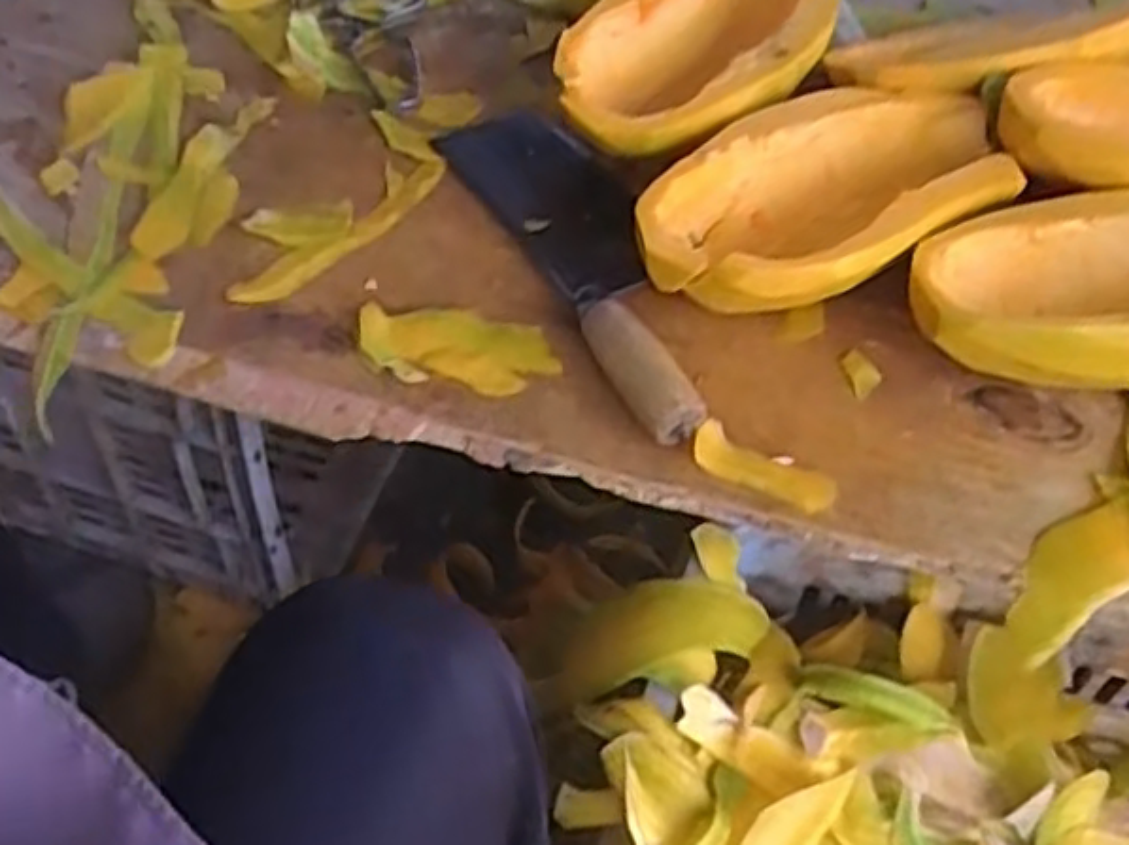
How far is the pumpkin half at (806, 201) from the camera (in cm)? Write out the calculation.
Endpoints: (651, 282), (980, 103)
Actual size ≈ 20.6 cm
Size in the image = √((980 − 651)² + (282 − 103)²) = 375 px
Focal length ≈ 1110 px
Depth = focal length × actual size / size in the image = 1110 × 20.6 / 375 = 61.0 cm
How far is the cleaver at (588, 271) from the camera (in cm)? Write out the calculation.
Endpoints: (483, 120), (705, 418)
Actual size ≈ 20.0 cm
Size in the image = √((705 − 483)² + (418 − 120)²) = 372 px
Depth = focal length × actual size / size in the image = 1110 × 20.0 / 372 = 59.7 cm
